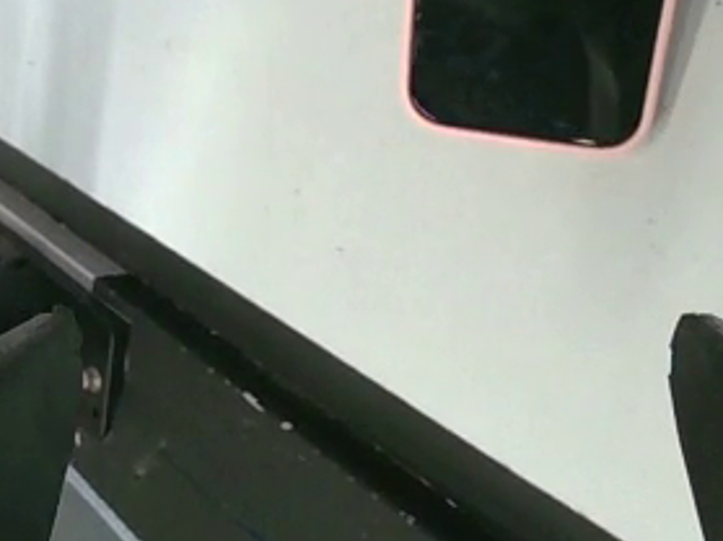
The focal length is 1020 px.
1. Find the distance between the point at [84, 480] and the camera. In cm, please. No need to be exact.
Looks like 59 centimeters.
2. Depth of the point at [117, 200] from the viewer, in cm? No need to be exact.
It's roughly 54 centimeters from the lens.
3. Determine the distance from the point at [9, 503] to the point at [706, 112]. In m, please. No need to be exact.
~0.22 meters
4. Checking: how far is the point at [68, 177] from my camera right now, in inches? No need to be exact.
Approximately 23 inches.
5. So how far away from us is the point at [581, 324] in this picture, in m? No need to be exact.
Approximately 0.32 meters.
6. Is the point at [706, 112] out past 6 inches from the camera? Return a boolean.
True
